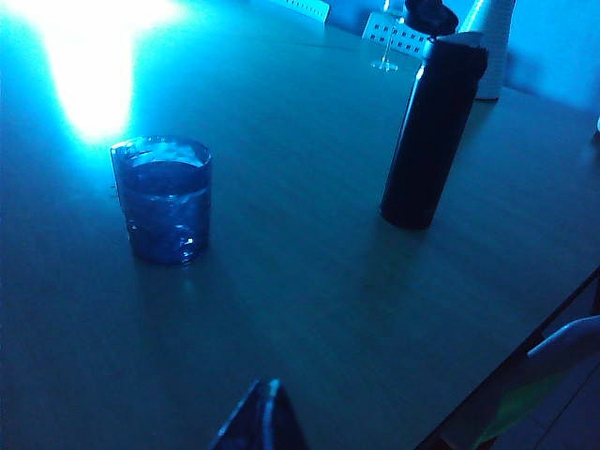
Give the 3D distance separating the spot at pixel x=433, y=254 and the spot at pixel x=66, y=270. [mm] 369 millimetres
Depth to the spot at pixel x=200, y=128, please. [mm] 683 millimetres
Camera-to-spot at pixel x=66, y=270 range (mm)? 383 millimetres
